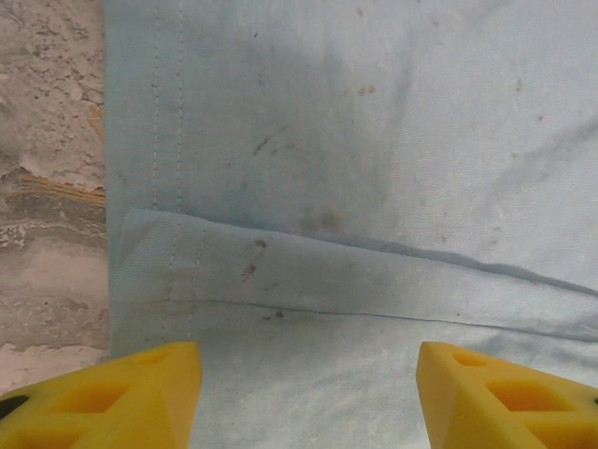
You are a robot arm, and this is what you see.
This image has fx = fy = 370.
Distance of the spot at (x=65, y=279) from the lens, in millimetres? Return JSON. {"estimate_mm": 103}
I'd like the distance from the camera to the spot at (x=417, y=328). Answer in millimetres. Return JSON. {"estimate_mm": 132}
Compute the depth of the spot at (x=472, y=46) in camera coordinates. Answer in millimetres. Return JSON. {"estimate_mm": 131}
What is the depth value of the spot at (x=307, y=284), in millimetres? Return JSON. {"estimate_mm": 120}
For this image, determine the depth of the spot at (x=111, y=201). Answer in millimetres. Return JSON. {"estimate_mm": 103}
